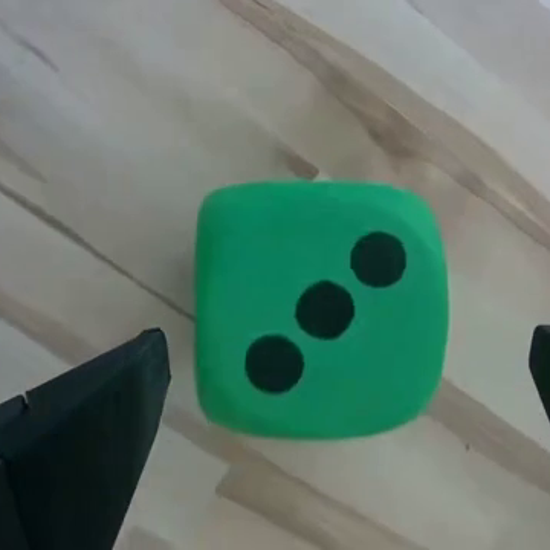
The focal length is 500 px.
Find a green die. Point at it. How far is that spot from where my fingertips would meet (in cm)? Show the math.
Where the fingertips would meet: pixel (366, 356), depth ≈ 10.9 cm
Green die: pixel (320, 312), depth ≈ 14.6 cm
Forward = object depth − fingertip depth = 14.6 − 10.9 = 3.7 cm
Right of the fingertips ≈ -1.0 cm
Down from the fingertips ≈ -0.7 cm
Distance = √(forward² + right² + down²) = √(3.7² + (-1.0)² + (-0.7)²) = 3.9 cm
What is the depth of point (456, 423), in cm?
24.0
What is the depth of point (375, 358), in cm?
14.9
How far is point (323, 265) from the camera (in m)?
0.146
